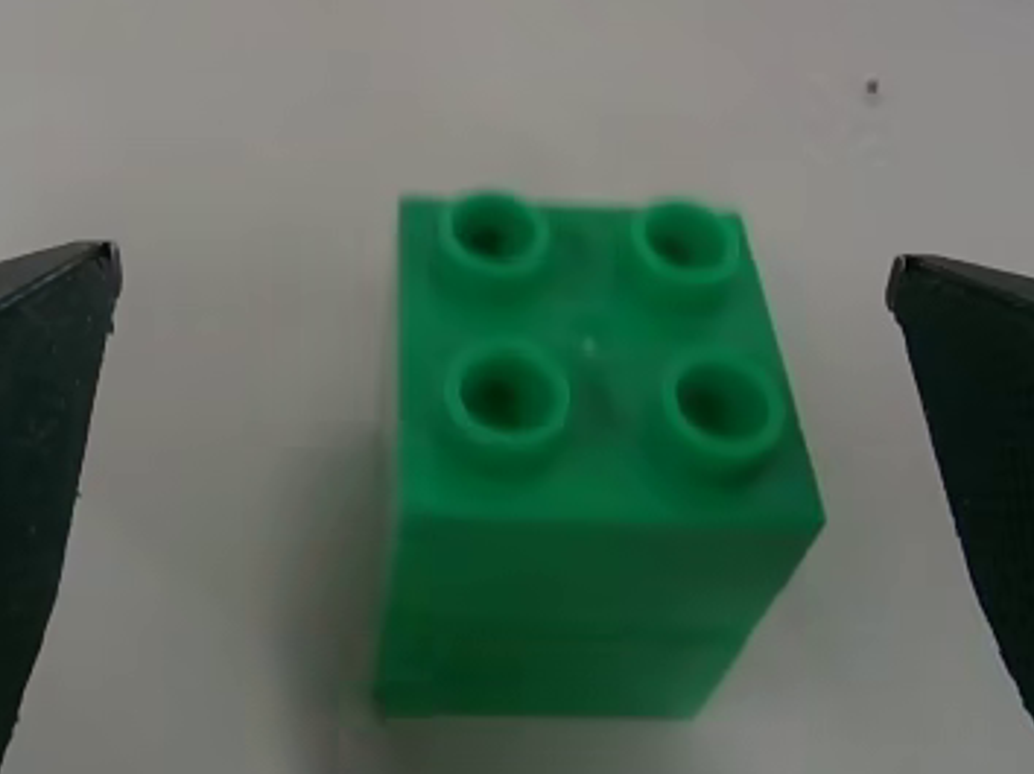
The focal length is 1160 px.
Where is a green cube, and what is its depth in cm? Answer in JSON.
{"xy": [594, 445], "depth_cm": 9.2}
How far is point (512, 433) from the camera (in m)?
0.096
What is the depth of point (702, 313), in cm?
10.2
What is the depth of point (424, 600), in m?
0.097
